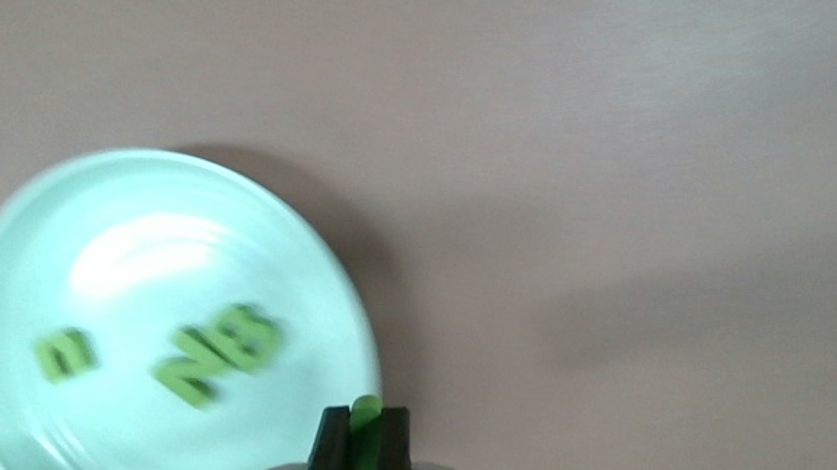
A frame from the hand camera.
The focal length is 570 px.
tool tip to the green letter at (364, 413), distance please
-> 1.7 cm
